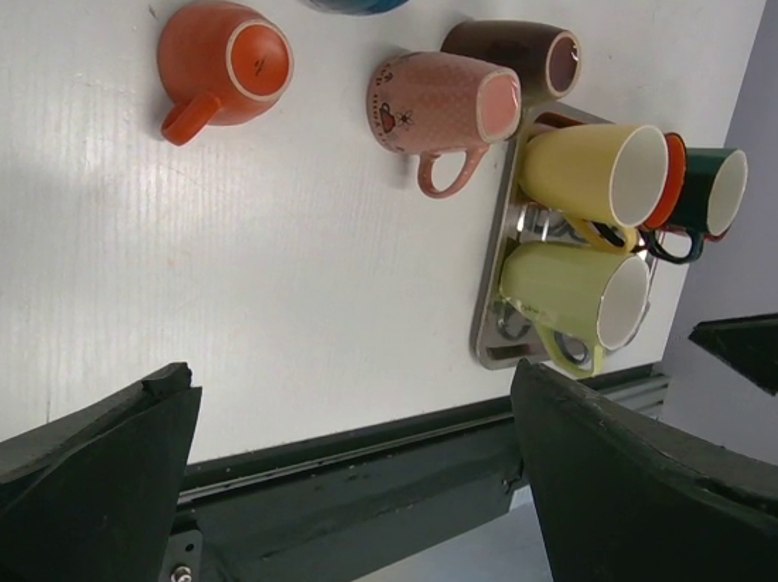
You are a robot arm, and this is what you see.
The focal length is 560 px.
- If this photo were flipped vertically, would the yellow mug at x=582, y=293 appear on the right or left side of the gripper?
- right
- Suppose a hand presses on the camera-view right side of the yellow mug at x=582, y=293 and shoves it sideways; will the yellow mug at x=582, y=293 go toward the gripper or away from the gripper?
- toward the gripper
